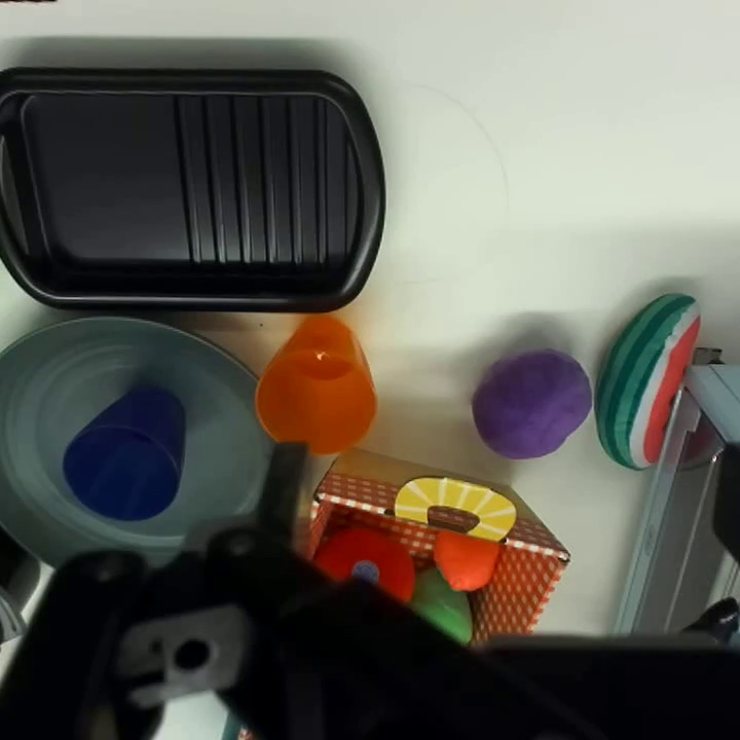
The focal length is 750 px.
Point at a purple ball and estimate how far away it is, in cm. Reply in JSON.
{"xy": [531, 403], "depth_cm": 49.8}
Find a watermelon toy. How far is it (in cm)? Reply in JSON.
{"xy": [641, 380], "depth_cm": 50.1}
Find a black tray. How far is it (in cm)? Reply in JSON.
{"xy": [115, 176], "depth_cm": 49.7}
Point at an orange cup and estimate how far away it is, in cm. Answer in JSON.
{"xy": [318, 386], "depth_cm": 54.9}
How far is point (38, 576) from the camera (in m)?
0.630
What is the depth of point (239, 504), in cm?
61.8
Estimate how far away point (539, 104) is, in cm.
46.8
